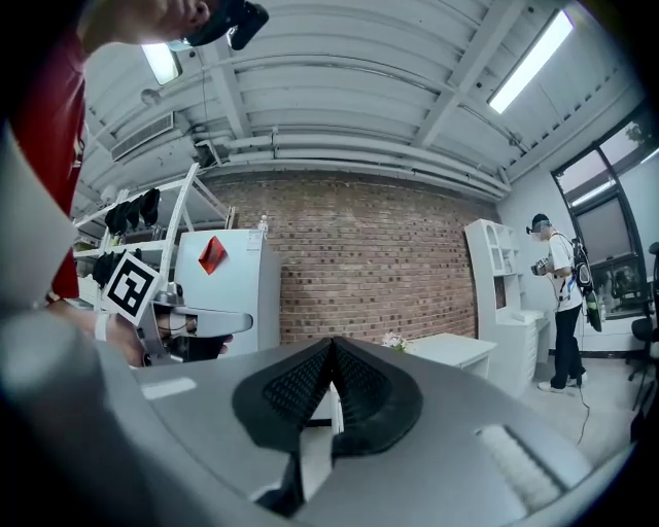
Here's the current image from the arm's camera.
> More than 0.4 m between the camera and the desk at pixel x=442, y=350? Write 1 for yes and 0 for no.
1
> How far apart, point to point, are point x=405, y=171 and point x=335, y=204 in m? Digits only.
0.89
